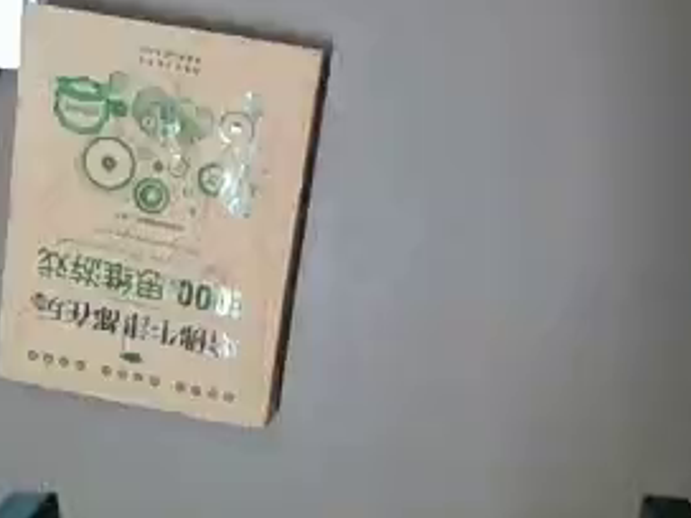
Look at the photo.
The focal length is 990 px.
What's the depth of the tan-brown book @ column 163, row 138 in this frame? 22.3 in
Could a parallel gripper set to 10 in close around the tan-brown book @ column 163, row 138? Return a boolean. true
